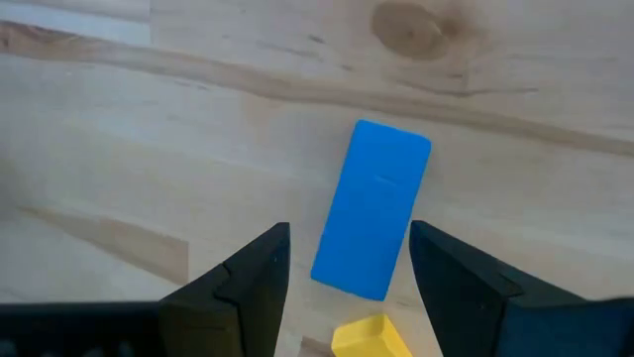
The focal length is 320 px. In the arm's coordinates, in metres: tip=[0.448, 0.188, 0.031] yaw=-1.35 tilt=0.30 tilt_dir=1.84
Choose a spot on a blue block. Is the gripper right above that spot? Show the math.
Blue block: pixel (388, 152)
Going straight down, the gripper lands at: (362, 214)
Gap right in the picture ≈ 0.007 m
Gap up in the picture ≈ 0.022 m
Picture right, in the arm's axes = (cos(yaw), sin(yaw)) = (cos(-1.35), sin(-1.35)) = (0.219, -0.976)
Picture up, in the arm's axes = (-sin(yaw), cos(yaw)) = (0.976, 0.219)
Move = gap right * picture right + gap up * picture up = 0.007 * (0.219, -0.976) + 0.022 * (0.976, 0.219) = (0.023, -0.002) m
Target = tip + move = (0.448, 0.188) + (0.023, -0.002) = (0.471, 0.186) m
Distance to move = sqrt(0.023^2 + (-0.002)^2) = 0.023 m
Lined up (within 0.02 m)? 0.023 >= 0.02, so no
